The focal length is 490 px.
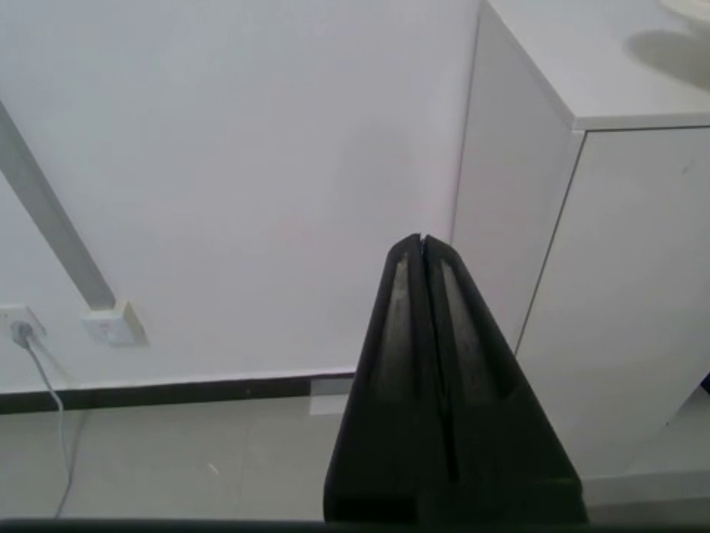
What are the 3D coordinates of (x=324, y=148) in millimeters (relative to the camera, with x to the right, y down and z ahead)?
(-37, -146, 609)

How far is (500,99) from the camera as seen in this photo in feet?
1.465

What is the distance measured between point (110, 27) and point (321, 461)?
716 millimetres

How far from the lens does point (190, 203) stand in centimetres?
66.2

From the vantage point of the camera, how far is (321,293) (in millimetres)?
787

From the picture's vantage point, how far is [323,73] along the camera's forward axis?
0.549 metres

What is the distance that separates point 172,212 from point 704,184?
1.960 ft

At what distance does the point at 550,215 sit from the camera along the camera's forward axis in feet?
1.157

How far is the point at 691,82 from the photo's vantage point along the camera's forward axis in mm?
311

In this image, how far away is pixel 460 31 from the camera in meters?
0.519

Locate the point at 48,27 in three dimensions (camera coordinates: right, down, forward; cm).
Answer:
(-31.2, -24.3, 51.6)

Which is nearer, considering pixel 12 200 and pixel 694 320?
pixel 694 320

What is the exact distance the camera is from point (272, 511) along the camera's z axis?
81.6cm

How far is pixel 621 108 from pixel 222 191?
0.490 metres

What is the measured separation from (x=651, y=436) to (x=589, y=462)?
0.094m

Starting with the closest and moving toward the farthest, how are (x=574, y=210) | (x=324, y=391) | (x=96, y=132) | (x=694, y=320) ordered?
1. (x=574, y=210)
2. (x=694, y=320)
3. (x=96, y=132)
4. (x=324, y=391)

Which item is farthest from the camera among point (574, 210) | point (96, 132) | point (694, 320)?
point (96, 132)

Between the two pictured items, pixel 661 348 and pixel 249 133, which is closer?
pixel 661 348

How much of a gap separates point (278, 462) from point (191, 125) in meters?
0.608

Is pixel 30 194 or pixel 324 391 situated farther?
pixel 324 391

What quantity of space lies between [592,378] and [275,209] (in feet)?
1.445

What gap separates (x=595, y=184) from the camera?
321mm

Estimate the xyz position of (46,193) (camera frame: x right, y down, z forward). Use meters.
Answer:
(-0.390, -0.093, 0.641)
